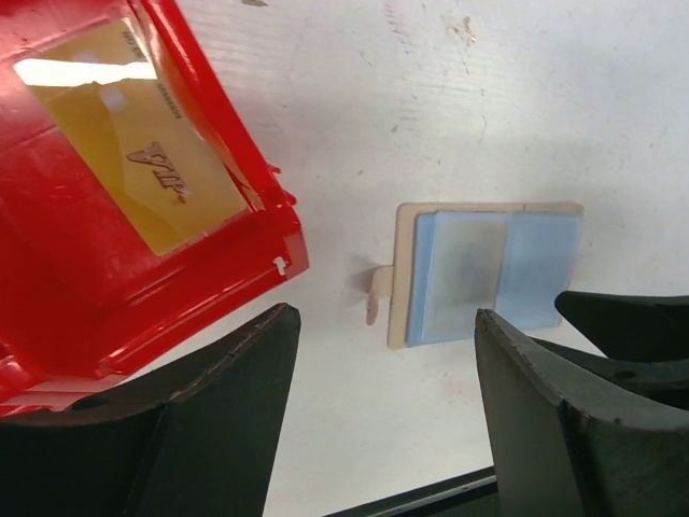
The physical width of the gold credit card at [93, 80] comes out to 0.052 meters.
